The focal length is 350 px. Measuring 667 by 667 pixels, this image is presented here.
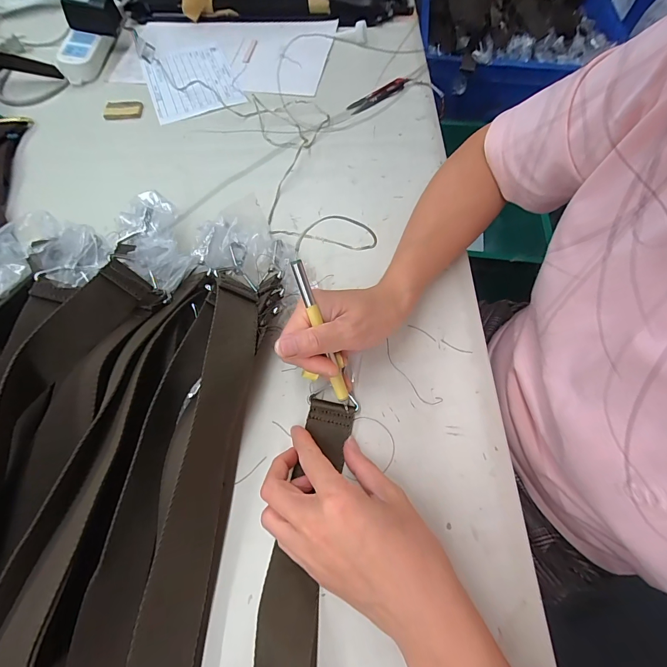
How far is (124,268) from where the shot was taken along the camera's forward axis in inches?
12.27

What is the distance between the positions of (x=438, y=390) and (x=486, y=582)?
0.146 metres

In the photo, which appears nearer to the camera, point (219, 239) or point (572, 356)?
point (572, 356)

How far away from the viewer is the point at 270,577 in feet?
0.818

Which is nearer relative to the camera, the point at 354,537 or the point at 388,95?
the point at 354,537

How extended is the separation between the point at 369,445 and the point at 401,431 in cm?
3.1

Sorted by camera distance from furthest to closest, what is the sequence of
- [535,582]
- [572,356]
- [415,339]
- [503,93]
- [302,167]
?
[503,93], [302,167], [415,339], [572,356], [535,582]

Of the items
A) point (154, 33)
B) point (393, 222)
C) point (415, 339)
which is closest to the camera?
point (415, 339)

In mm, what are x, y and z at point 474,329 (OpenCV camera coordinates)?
(140, -4, 349)

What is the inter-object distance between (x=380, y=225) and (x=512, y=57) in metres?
1.098

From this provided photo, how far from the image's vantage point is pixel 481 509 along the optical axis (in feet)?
0.903

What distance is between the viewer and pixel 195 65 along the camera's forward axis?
62.8 centimetres

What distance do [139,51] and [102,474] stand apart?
2.461 feet

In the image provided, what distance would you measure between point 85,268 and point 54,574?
0.798 ft

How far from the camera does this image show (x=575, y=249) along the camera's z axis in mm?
290

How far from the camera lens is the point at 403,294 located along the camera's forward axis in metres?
0.315

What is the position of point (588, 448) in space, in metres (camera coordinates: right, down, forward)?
(0.196, 0.088, 0.270)

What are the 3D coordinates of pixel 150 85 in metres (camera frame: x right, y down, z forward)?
(-0.313, -0.423, 0.598)

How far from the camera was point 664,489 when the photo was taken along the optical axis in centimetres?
21.3

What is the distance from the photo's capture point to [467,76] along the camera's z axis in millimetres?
1112

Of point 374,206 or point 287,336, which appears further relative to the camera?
point 374,206

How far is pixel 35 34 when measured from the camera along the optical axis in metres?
0.655

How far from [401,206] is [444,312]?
16.4 centimetres
